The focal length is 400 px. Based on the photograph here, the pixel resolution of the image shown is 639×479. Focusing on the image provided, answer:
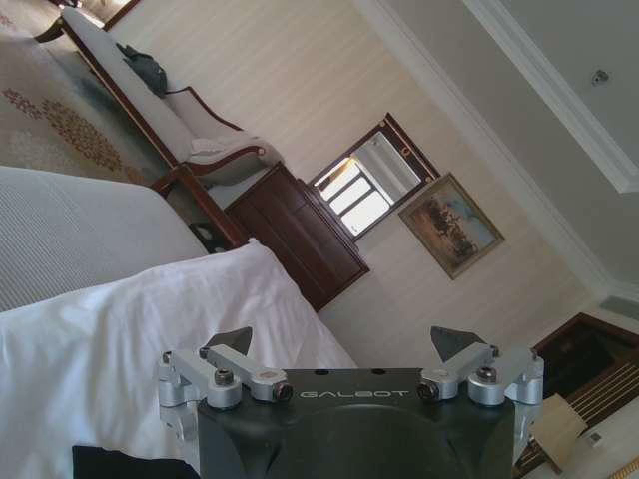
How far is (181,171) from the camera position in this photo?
1776 millimetres

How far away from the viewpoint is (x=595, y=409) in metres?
2.574

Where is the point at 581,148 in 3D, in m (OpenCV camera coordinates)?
(1.758, -0.650, 2.639)

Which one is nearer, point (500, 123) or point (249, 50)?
point (500, 123)

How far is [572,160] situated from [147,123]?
3.185m

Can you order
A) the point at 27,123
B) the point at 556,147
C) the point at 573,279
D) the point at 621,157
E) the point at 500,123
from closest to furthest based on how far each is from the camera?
the point at 27,123
the point at 621,157
the point at 556,147
the point at 500,123
the point at 573,279

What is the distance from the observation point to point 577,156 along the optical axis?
8.973ft

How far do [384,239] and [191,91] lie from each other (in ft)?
7.479

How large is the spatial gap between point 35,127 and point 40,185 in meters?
1.457

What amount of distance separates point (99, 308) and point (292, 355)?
24.36 inches

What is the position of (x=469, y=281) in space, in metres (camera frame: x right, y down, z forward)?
(1.389, 0.354, 3.682)

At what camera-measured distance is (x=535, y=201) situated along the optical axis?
140.93 inches

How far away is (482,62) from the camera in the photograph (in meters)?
2.904

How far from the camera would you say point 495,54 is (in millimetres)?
2714

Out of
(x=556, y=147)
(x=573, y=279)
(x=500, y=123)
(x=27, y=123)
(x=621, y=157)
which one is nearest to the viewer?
(x=27, y=123)

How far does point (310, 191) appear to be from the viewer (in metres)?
3.455

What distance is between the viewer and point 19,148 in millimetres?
1857

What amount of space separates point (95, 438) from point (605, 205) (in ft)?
11.155

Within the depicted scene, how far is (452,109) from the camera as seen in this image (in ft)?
11.804

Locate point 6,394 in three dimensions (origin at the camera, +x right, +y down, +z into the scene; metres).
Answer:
(-0.315, 0.150, 0.389)

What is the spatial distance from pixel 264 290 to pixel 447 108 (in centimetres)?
297.0

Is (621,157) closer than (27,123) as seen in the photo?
No
